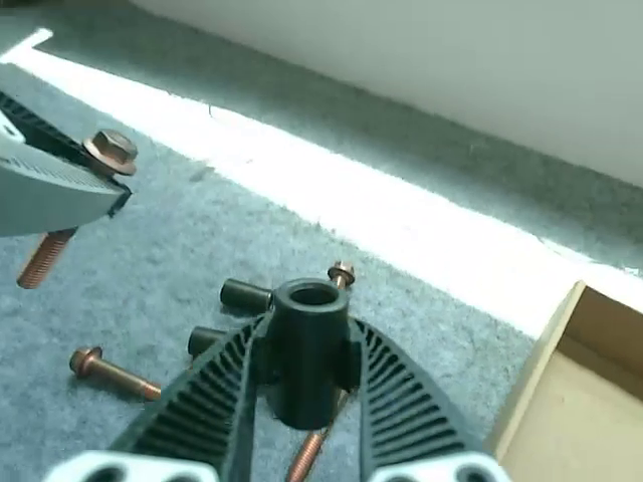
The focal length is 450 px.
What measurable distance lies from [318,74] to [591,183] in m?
0.318

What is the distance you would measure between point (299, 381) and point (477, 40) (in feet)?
1.361

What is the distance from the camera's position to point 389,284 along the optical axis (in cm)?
33.8

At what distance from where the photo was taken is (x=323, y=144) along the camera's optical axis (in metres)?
0.451

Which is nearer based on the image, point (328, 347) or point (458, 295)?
point (328, 347)

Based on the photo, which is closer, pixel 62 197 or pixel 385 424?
pixel 385 424

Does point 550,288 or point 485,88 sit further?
point 485,88

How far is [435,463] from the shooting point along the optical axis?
75mm

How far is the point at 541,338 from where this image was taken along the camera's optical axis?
0.978ft

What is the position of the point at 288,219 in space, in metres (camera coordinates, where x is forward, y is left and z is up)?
(0.376, 0.037, 0.018)

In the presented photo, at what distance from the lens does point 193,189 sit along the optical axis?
1.290ft

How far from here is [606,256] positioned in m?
0.373

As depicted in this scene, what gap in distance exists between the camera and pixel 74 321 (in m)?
0.299

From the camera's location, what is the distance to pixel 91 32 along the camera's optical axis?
0.574 metres

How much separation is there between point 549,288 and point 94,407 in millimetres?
319

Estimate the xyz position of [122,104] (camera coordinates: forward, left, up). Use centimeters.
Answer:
(47.0, 21.8, 14.1)

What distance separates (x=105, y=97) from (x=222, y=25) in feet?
0.613

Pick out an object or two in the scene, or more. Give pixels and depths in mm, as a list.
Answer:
- black sleeve [305,341]: 112 mm
